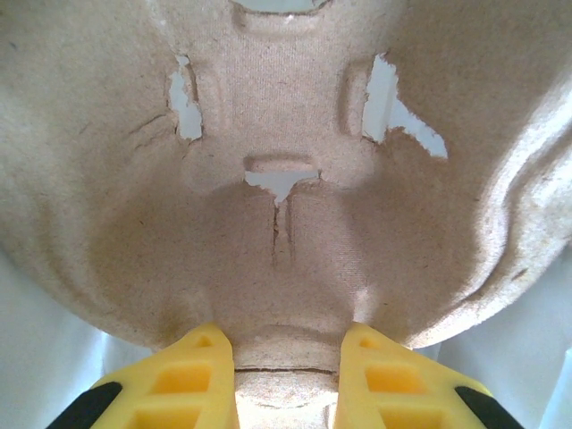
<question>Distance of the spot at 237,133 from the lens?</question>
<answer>Maybe 9 centimeters.</answer>
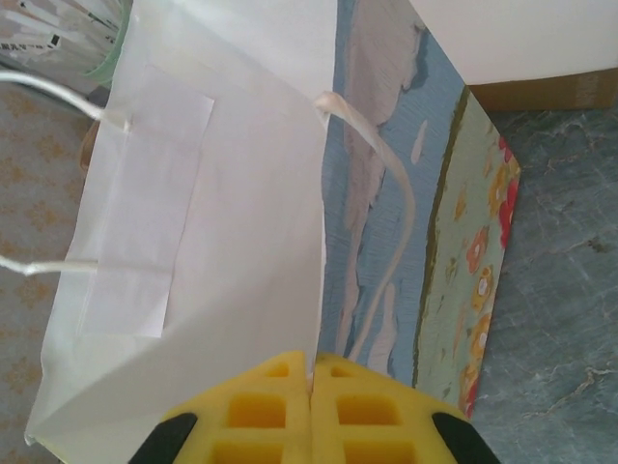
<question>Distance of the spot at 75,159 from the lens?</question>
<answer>Maybe 79 centimeters.</answer>
